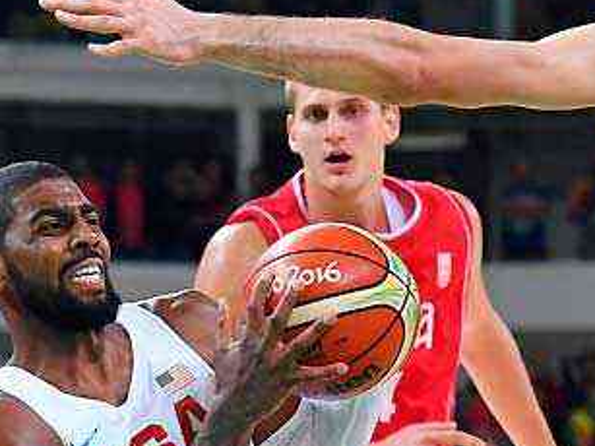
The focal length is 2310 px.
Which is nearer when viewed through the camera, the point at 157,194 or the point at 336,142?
the point at 336,142

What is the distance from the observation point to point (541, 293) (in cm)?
2326

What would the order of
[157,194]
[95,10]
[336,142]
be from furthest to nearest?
[157,194] > [336,142] > [95,10]

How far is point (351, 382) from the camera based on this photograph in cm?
549

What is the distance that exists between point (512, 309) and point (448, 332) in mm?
15837

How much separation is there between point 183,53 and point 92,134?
21296 mm

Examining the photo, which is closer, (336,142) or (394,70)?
(394,70)

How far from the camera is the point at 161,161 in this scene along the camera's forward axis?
26087 millimetres

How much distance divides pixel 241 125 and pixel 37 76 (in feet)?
7.39

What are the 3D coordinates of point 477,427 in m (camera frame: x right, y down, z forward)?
(1.66, 1.88, 21.25)

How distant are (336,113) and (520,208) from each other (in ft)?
55.1

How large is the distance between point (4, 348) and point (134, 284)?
5.38 feet

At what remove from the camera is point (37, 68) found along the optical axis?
24240 mm

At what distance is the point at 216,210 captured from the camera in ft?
77.2

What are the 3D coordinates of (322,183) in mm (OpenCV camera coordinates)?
(81, -127, 7418)

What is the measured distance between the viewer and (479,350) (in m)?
7.80

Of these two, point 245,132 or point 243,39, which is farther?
point 245,132

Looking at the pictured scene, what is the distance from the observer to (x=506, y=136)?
25.9 m

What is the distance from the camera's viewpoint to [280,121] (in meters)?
25.2

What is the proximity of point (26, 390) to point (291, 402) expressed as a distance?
0.68 m

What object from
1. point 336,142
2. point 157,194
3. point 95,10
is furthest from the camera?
point 157,194

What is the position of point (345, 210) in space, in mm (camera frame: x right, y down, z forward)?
(157, -41, 7472)

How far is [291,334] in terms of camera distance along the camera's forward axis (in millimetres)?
5289
